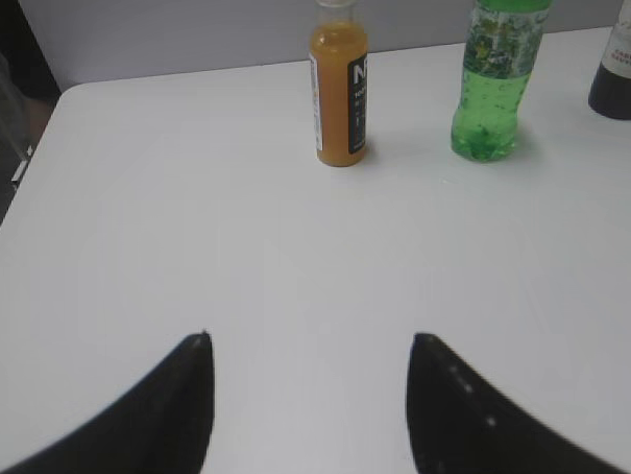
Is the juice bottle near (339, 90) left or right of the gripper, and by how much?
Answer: Around 3 centimeters to the right.
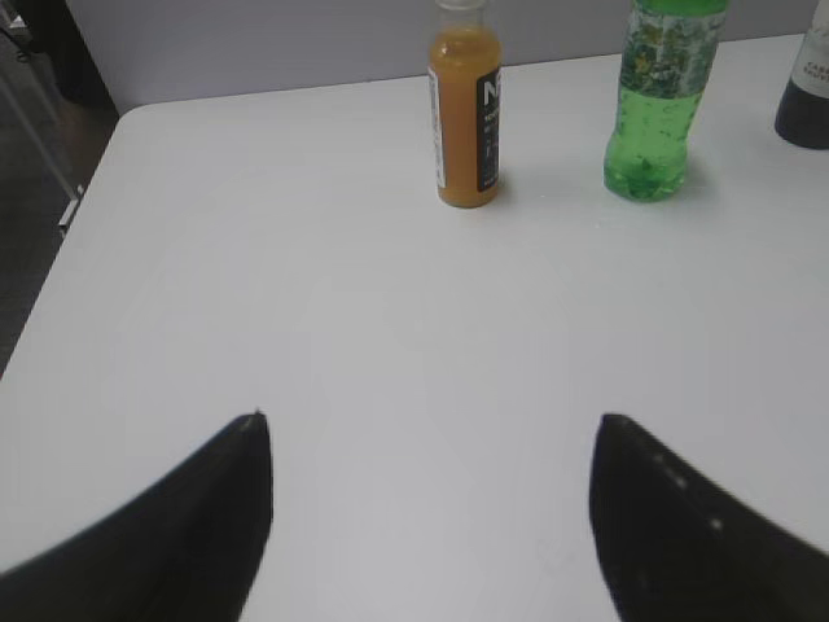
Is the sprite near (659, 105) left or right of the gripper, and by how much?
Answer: Around 15 centimeters to the right.
